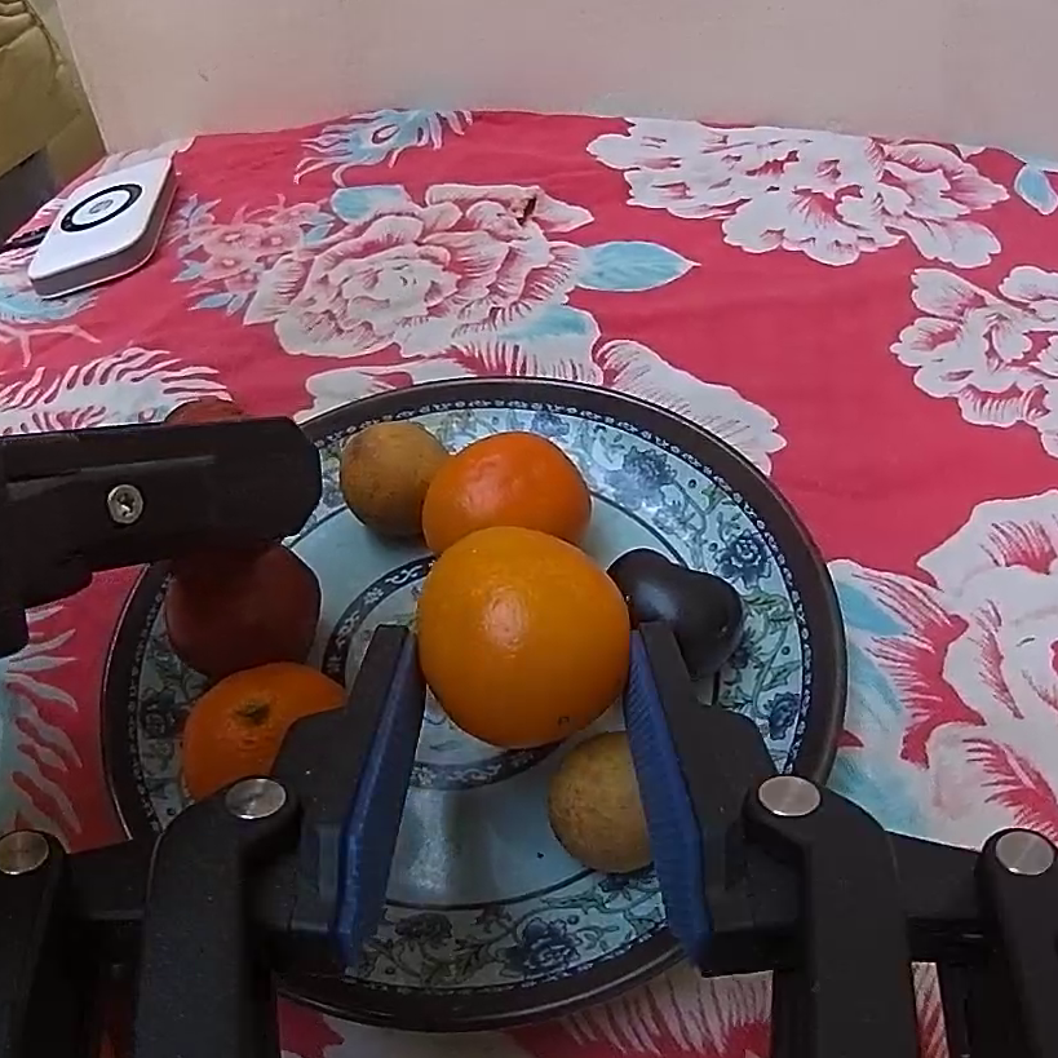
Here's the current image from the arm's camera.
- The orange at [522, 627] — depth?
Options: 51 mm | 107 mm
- 107 mm
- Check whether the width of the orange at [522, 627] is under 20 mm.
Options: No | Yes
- No
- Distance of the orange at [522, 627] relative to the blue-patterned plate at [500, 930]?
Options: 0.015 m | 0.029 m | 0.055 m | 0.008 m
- 0.055 m
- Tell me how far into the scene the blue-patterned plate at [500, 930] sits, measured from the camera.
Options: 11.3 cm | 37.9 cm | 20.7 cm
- 11.3 cm
